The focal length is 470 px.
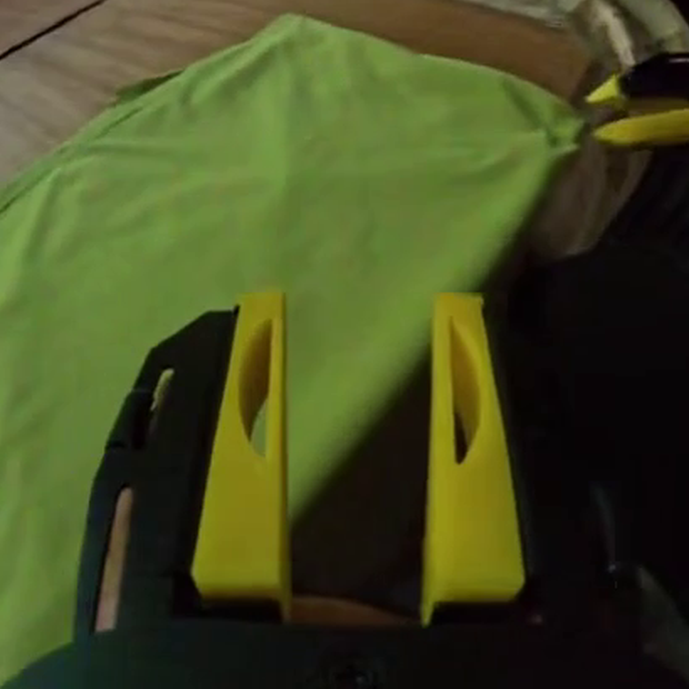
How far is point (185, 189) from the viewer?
0.396m

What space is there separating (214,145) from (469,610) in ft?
1.496

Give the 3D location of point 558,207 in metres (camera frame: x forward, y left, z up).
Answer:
(0.423, -0.211, 0.132)

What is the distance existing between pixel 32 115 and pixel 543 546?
704 millimetres

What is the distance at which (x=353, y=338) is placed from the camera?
1.009 ft

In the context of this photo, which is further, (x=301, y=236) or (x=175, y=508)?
(x=301, y=236)

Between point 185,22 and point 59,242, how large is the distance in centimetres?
46.9

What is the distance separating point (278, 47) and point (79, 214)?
1.076ft

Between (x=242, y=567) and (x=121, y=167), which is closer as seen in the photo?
(x=242, y=567)

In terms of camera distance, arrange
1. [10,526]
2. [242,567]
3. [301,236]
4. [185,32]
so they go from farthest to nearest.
[185,32] > [301,236] > [10,526] > [242,567]

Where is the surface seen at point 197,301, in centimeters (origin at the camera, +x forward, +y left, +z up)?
(33.1, 10.6, 3.0)

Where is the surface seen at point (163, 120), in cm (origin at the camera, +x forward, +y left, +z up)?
(45.5, 19.8, 24.0)

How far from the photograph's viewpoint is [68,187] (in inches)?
16.01

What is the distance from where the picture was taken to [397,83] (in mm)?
458

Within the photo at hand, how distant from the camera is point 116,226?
378 millimetres

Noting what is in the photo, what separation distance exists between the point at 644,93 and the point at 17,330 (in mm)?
512

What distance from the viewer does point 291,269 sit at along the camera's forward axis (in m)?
0.340

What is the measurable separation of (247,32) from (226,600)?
0.703 m

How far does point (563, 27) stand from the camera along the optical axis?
1.812 feet

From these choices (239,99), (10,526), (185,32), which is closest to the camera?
(10,526)

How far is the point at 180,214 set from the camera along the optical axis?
1.244 feet

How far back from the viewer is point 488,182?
0.378m
